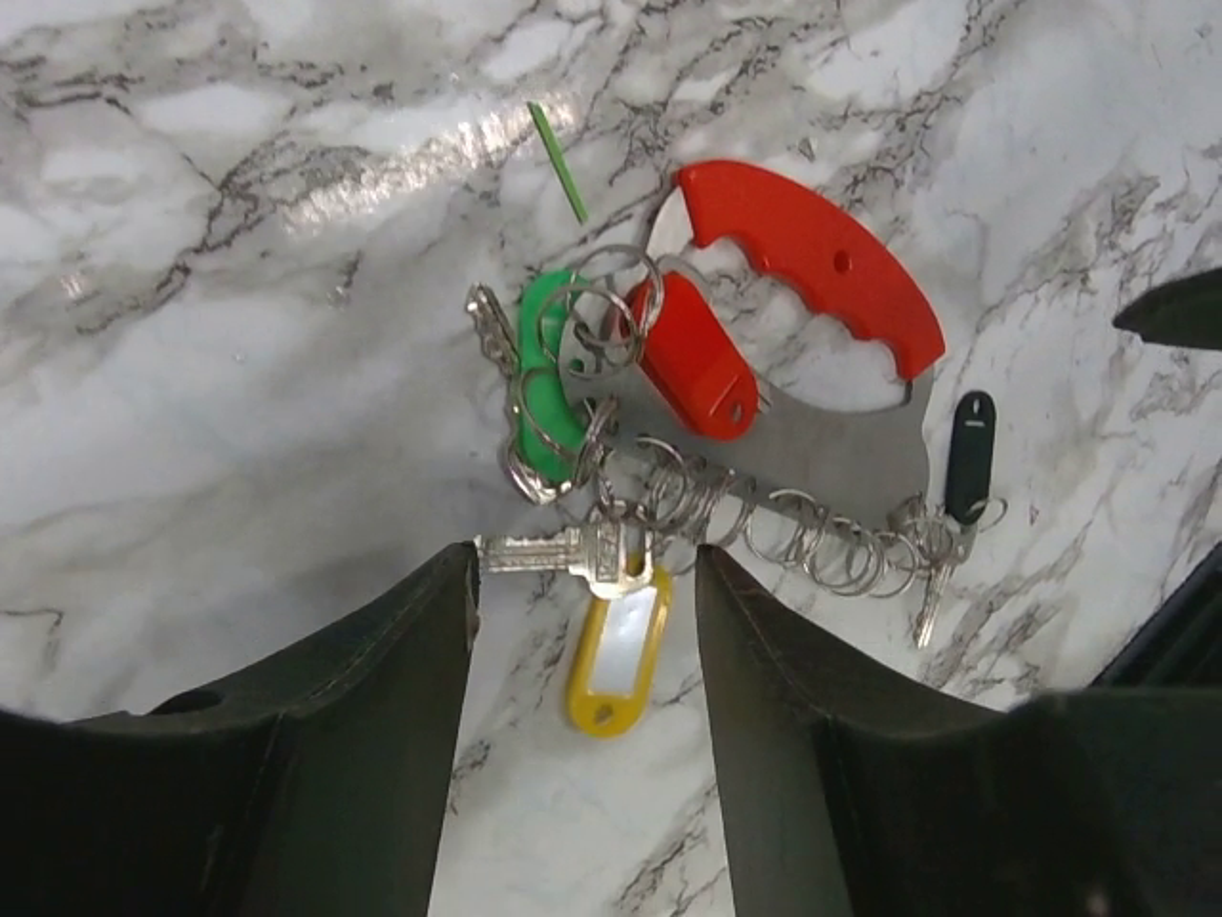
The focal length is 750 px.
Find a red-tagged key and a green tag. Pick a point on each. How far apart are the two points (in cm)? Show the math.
Red-tagged key: pixel (694, 363), depth ≈ 18.6 cm
Green tag: pixel (554, 415), depth ≈ 17.5 cm
Difference in the image plane ≈ 3.6 cm
Depth difference = 18.6 - 17.5 = 1.1 cm
Distance = √(difference in the image plane² + depth difference²) = √(3.6² + 1.1²) = 3.8 cm
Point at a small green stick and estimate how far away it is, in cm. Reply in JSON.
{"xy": [537, 109], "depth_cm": 16.7}
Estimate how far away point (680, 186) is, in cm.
18.6
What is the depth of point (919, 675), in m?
0.277
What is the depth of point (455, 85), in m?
0.157
